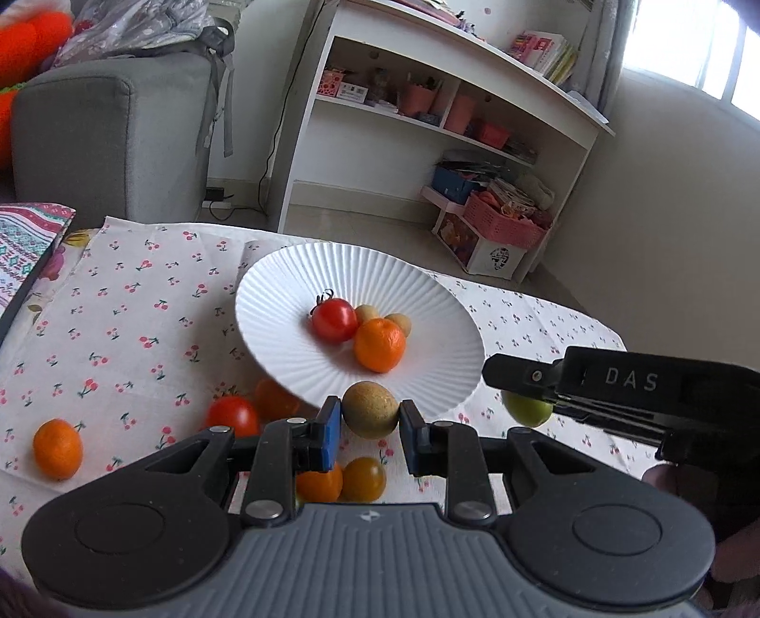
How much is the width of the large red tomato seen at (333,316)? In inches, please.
1.5in

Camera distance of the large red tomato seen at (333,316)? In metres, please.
0.291m

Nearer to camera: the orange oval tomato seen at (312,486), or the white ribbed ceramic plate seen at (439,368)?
the orange oval tomato

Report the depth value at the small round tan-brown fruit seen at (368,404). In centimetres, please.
14.2cm

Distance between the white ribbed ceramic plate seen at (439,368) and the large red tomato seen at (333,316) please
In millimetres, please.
98mm

